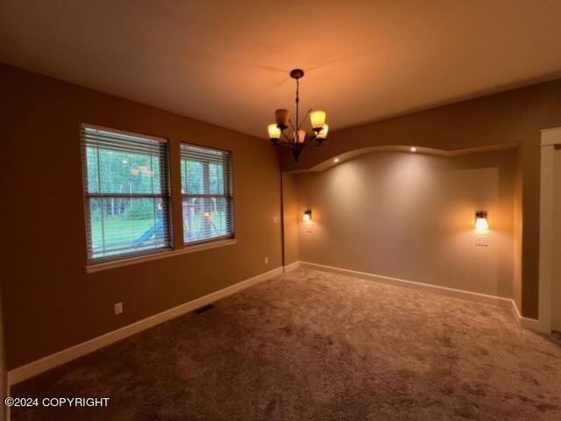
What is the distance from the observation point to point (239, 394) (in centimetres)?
187

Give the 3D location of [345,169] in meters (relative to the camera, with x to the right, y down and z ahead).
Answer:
(1.18, -0.73, 4.42)

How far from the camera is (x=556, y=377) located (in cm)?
195

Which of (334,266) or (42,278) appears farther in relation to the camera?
(334,266)

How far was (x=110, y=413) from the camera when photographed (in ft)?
5.67

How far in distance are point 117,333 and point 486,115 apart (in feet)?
15.7

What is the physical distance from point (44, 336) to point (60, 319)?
6.1 inches

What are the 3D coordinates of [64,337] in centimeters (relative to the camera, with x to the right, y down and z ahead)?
(-202, 118, 230)

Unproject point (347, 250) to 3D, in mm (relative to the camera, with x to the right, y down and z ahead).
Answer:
(1226, 729, 4492)

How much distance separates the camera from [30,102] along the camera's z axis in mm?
2117

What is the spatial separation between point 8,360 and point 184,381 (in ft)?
4.77

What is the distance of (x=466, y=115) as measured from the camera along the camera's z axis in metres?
2.95

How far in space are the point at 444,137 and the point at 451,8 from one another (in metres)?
1.91

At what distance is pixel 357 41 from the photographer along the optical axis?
1826mm

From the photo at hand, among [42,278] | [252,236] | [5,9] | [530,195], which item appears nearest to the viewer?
[5,9]

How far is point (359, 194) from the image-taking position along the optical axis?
428cm

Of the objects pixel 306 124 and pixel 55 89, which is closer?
pixel 55 89

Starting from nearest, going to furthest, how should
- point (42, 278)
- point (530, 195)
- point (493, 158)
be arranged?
1. point (42, 278)
2. point (530, 195)
3. point (493, 158)

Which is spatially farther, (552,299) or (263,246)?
(263,246)

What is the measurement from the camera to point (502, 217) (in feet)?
10.2

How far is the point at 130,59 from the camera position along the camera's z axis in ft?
6.52

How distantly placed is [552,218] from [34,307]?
5.00 meters

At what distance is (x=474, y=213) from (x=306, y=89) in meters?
2.77
